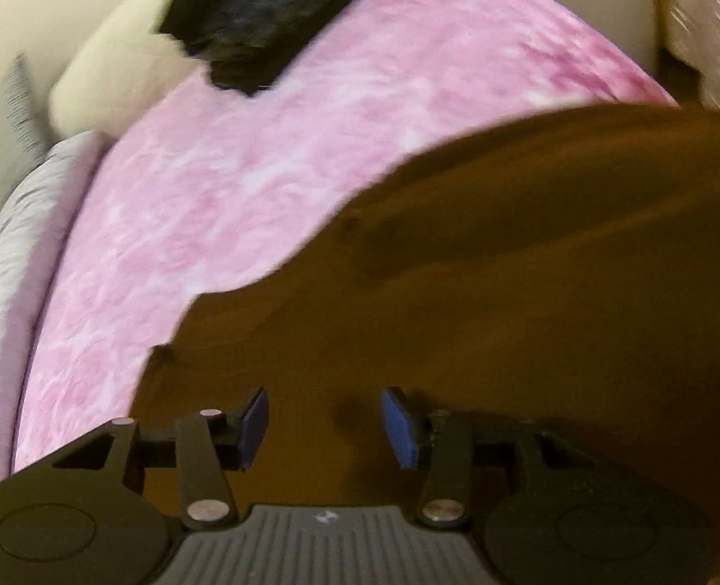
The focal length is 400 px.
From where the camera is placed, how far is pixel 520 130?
18.1 centimetres

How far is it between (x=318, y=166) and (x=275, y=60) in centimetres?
26.0

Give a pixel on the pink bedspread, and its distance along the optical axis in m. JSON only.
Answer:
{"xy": [238, 181], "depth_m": 0.376}

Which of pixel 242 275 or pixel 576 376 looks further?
pixel 242 275

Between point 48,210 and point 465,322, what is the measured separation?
92.9 centimetres

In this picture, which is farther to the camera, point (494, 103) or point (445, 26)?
point (445, 26)

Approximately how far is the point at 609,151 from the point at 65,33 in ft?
4.314

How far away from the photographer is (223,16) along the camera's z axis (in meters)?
0.404

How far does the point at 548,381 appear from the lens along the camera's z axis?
116 millimetres

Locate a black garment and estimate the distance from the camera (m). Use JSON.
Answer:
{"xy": [259, 20], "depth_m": 0.423}

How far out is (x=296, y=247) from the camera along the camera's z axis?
271 mm

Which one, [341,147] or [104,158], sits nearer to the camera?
[341,147]

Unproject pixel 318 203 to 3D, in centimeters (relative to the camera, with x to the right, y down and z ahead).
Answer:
(-2.9, -6.4, 28.2)

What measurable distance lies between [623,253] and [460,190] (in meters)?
0.081

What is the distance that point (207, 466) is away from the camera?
7.5 cm

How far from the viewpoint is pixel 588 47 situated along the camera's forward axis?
0.208 metres

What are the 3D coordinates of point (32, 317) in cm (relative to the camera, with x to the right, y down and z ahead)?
(-63.3, 4.6, 58.6)

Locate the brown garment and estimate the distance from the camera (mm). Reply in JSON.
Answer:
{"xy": [523, 289], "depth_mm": 140}

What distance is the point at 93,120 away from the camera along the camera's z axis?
0.809m

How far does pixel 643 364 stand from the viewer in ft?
0.332
